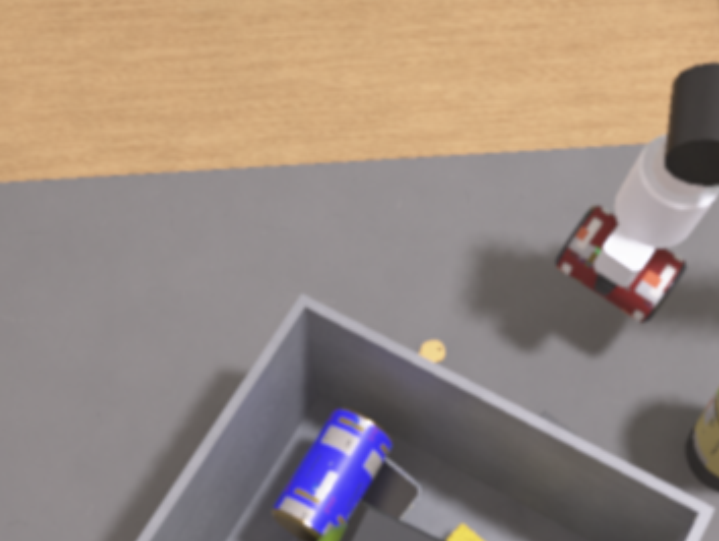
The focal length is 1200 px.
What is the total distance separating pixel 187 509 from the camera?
3.398ft

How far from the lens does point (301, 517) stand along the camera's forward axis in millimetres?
1083

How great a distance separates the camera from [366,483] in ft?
3.683

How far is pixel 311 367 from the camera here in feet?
3.906

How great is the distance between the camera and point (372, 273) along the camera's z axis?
133.7 centimetres

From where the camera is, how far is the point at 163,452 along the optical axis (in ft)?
4.091

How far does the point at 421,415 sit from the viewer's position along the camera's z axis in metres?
1.151

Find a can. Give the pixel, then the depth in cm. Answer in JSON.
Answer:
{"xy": [646, 281], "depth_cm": 115.3}

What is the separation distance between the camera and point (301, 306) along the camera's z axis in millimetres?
1076
